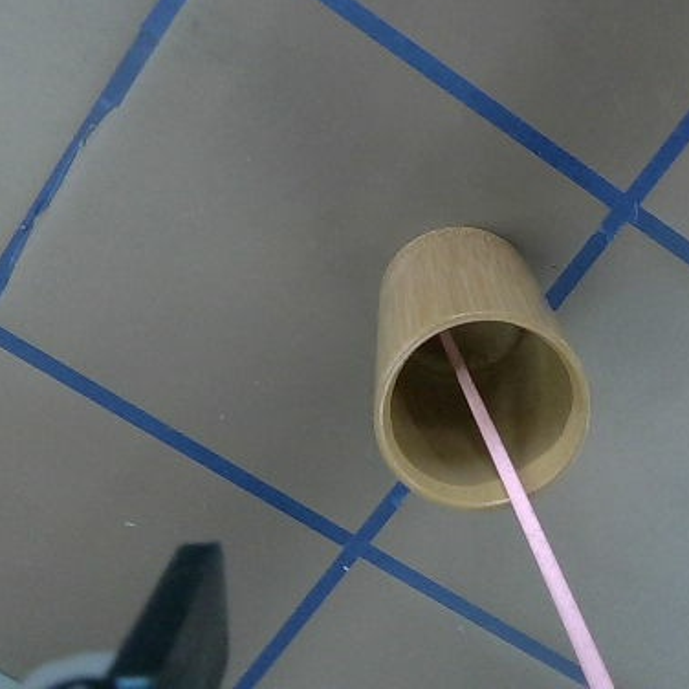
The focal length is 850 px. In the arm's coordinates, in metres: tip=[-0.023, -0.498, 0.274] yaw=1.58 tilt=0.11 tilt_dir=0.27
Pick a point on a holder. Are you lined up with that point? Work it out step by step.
Holder: pixel (446, 277)
Where the gripper would land: (432, 313)
Gap right in the image ≈ 0.007 m
Gap up in the image ≈ 0.005 m
Image right, in the arm's axes = (cos(yaw), sin(yaw)) = (cos(1.58), sin(1.58)) = (-0.009, 1.000)
Image up, in the arm's axes = (-sin(yaw), cos(yaw)) = (-1.000, -0.009)
Move = gap right × image right + gap up × image up = 0.007 × (-0.009, 1.000) + 0.005 × (-1.000, -0.009) = (-0.005, 0.007) m
Goal = tip + move = (-0.023, -0.498) + (-0.005, 0.007) = (-0.028, -0.491) m
Length of the move = √((-0.005)² + 0.007²) = 0.009 m
Lined up (within 0.02 m)? 0.009 < 0.02, so yes
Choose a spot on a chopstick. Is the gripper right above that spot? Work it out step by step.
Chopstick: pixel (543, 554)
Where the gripper would land: (432, 313)
Gap right in the image ≈ 0.035 m
Gap up in the image ≈ -0.077 m
Image right, in the arm's axes = (cos(yaw), sin(yaw)) = (cos(1.58), sin(1.58)) = (-0.009, 1.000)
Image up, in the arm's axes = (-sin(yaw), cos(yaw)) = (-1.000, -0.009)
Move = gap right × image right + gap up × image up = 0.035 × (-0.009, 1.000) + (-0.077) × (-1.000, -0.009) = (0.077, 0.036) m
Goal = tip + move = (-0.023, -0.498) + (0.077, 0.036) = (0.054, -0.462) m
Length of the move = √(0.077² + 0.036²) = 0.085 m
Lined up (within 0.02 m)? 0.085 ≥ 0.02, so no
